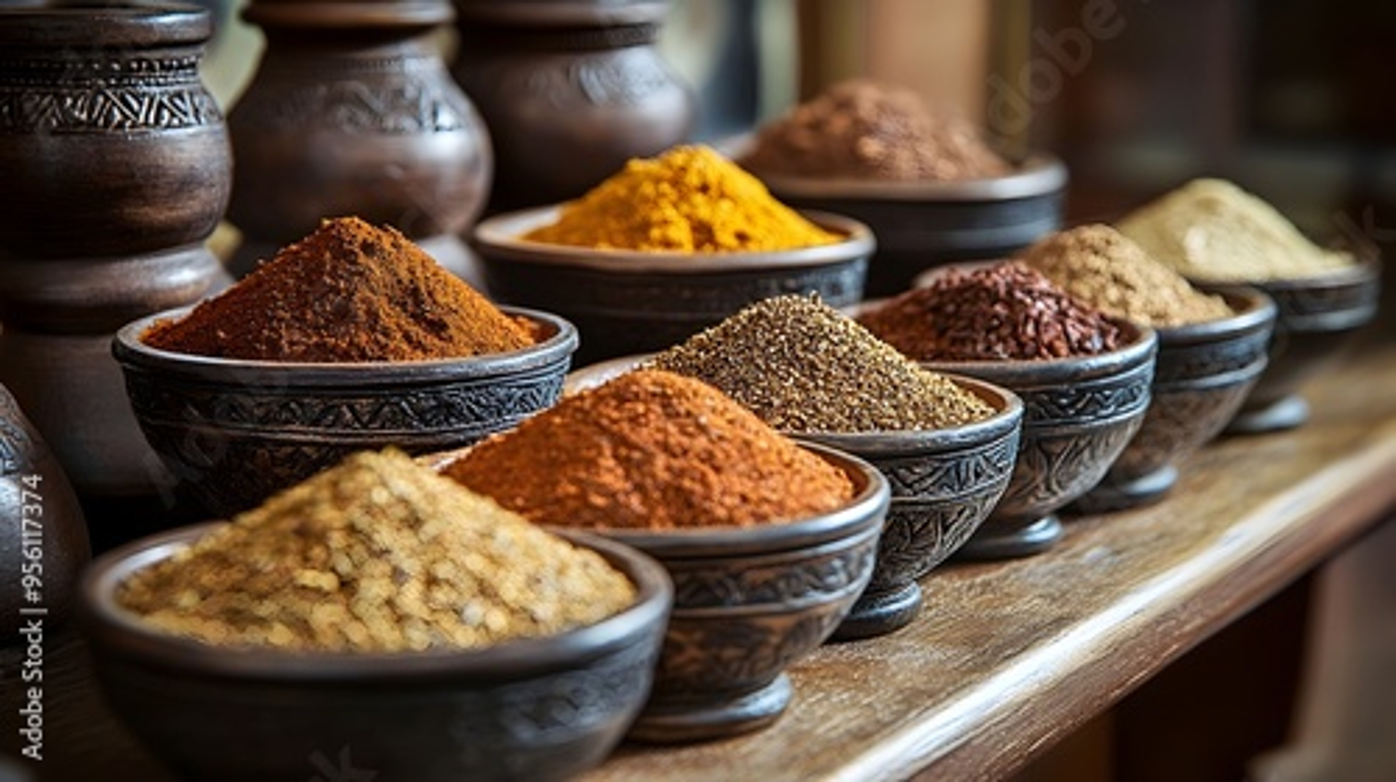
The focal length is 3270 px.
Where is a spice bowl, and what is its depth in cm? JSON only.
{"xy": [325, 409], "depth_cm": 88.0}
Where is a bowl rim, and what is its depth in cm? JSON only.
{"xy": [353, 663], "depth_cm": 71.6}
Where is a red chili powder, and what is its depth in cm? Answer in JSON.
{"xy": [651, 462], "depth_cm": 82.7}
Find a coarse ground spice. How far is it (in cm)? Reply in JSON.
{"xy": [375, 568], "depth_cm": 76.3}
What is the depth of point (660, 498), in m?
0.823
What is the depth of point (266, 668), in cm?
71.6
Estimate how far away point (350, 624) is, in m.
0.747
